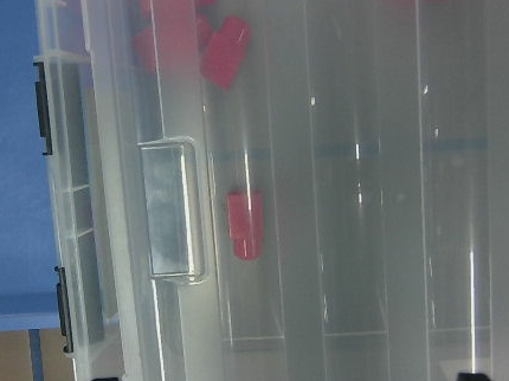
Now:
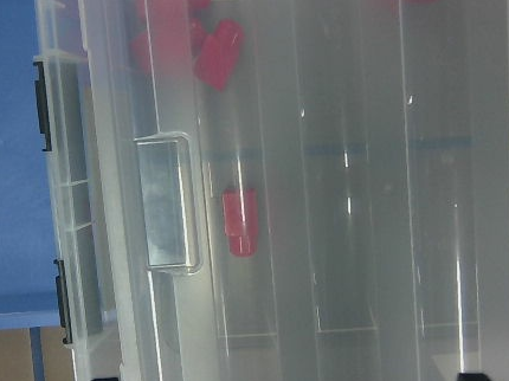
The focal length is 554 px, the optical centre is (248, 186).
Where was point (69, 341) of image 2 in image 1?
[70, 350]
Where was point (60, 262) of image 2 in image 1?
[61, 269]
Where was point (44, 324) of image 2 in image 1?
[43, 326]
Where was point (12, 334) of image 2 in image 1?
[11, 335]
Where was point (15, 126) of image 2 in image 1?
[15, 123]
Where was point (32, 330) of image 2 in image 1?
[31, 332]
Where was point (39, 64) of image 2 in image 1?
[40, 64]
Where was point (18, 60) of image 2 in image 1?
[17, 57]
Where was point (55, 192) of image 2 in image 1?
[55, 197]
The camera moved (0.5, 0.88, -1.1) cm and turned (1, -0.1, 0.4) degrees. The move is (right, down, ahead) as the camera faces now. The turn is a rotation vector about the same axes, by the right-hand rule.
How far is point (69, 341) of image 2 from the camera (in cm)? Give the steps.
Match in image 1: (70, 350)
Lens distortion: small
Corrected for the turn = (70, 350) rotated by (-1, 0.1, -0.4) degrees = (71, 362)
Parallax in y = 362 - 341 = 21 px
Pixels from centre = 362 - 186 = 176 px
Depth = (focal length × move down - pixels from centre × move ahead) / parallax = (554 × 0.88 - 176 × (-1.1)) / 21 = (487.52 - (-193.6)) / 21 = 681.12 / 21 = 32.4 cm
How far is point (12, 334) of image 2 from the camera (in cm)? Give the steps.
Match in image 1: (11, 335)
Lens distortion: small
Corrected for the turn = (11, 335) rotated by (-1, 0.1, -0.4) degrees = (12, 347)
Parallax in y = 347 - 334 = 13 px
Pixels from centre = 347 - 186 = 161 px
Depth = (focal length × move down - pixels from centre × move ahead) / parallax = (554 × 0.88 - 161 × (-1.1)) / 13 = (487.52 - (-177.1)) / 13 = 664.62 / 13 = 51.1 cm
